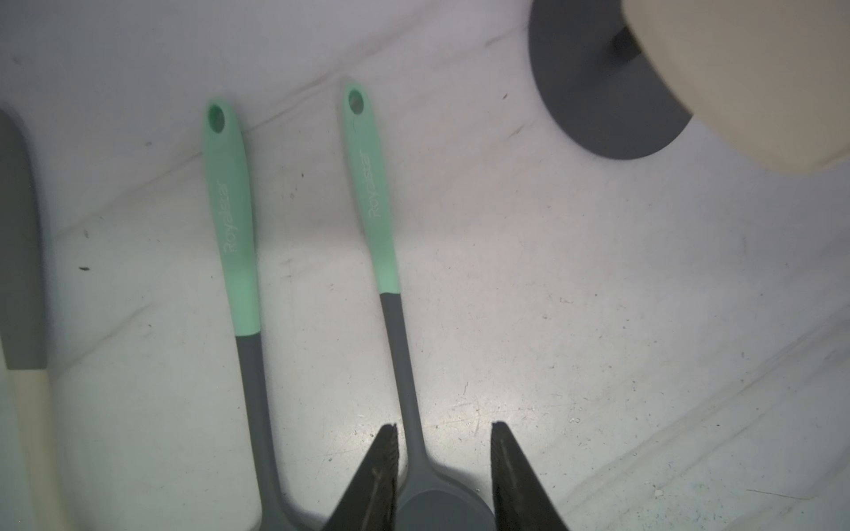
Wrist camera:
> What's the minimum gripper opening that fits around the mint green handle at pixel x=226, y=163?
0.020 m
